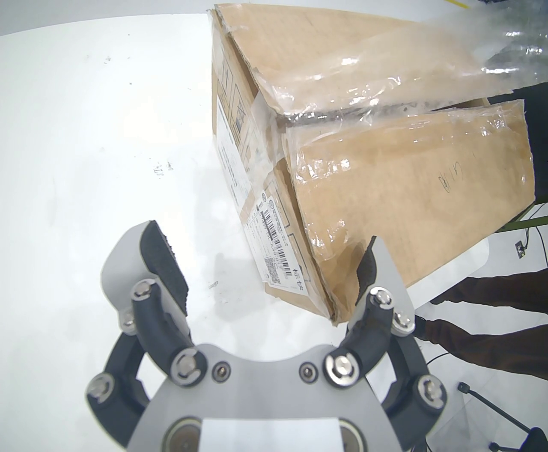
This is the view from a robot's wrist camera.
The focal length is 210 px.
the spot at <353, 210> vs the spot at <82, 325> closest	the spot at <353, 210>
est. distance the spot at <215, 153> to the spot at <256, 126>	7 inches
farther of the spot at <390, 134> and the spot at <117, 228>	the spot at <117, 228>
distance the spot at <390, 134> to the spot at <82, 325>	14 inches
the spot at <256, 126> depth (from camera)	5 inches
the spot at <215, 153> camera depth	12 inches
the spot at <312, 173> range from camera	5 inches
